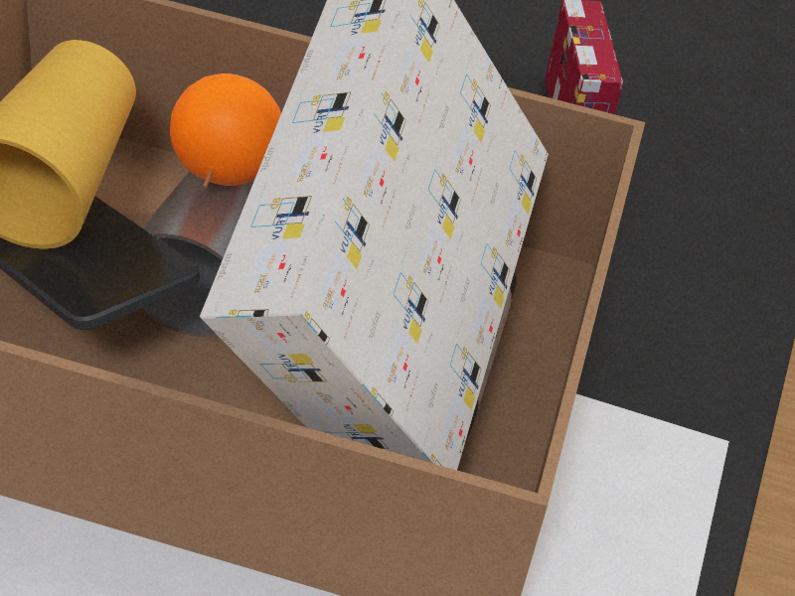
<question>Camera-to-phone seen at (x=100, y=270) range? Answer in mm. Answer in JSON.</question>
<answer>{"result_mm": 841}</answer>
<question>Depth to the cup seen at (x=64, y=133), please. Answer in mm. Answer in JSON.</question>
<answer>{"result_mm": 830}</answer>
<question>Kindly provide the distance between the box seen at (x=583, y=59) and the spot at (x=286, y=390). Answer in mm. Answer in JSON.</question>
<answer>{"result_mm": 404}</answer>
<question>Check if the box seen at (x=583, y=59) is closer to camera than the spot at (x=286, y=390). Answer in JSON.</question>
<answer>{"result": false}</answer>
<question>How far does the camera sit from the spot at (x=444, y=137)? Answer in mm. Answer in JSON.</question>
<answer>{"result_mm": 805}</answer>
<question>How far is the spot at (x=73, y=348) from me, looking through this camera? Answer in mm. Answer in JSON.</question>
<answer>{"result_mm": 917}</answer>
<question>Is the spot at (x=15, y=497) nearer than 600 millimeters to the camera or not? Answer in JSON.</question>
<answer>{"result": false}</answer>
